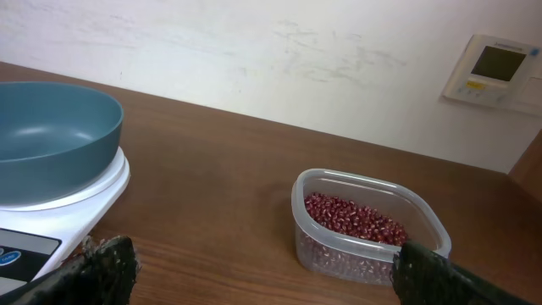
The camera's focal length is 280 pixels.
distance, fingertips to the scale at (44, 228)	0.26 m
